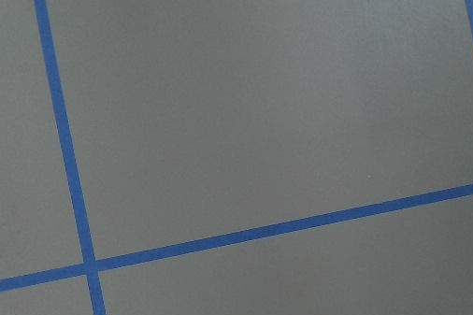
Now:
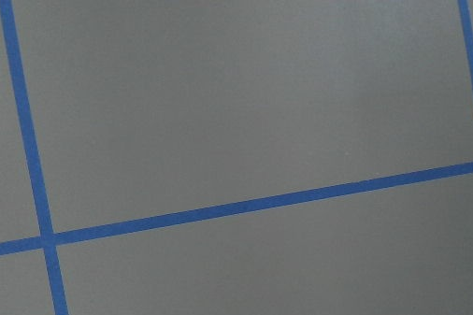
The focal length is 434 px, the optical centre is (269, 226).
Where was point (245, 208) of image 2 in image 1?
[274, 232]
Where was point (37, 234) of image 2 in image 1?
[81, 261]
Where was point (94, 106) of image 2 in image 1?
[131, 140]
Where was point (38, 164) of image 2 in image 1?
[81, 196]
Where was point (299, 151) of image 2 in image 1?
[324, 176]
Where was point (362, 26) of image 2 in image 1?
[379, 55]
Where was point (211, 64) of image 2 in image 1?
[239, 96]
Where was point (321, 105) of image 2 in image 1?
[343, 131]
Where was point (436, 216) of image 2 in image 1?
[457, 233]
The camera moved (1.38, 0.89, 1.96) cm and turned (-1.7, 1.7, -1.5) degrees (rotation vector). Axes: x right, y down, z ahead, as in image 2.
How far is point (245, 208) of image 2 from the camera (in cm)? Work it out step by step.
Same point in image 1: (274, 232)
Lens distortion: small
Without the rotation = (274, 232) rotated by (1.7, -1.7, 1.5) degrees = (261, 219)
Parallax in x = 261 − 245 = 16 px
Pixels from centre = 261 − 269 = -8 px
Depth = (focal length × move right − pixels from centre × move ahead) ÷ parallax = (434 × 1.38 − (-8) × 1.96) ÷ 16 = (598.92 − (-15.68)) ÷ 16 = 614.6 ÷ 16 = 38.4 cm
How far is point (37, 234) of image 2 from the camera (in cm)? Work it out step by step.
Same point in image 1: (81, 261)
Lens distortion: small
Without the rotation = (81, 261) rotated by (1.7, -1.7, 1.5) degrees = (65, 243)
Parallax in x = 65 − 37 = 28 px
Pixels from centre = 65 − 269 = -204 px
Depth = (focal length × move right − pixels from centre × move ahead) ÷ parallax = (434 × 1.38 − (-204) × 1.96) ÷ 28 = (598.92 − (-399.84)) ÷ 28 = 998.76 ÷ 28 = 35.7 cm
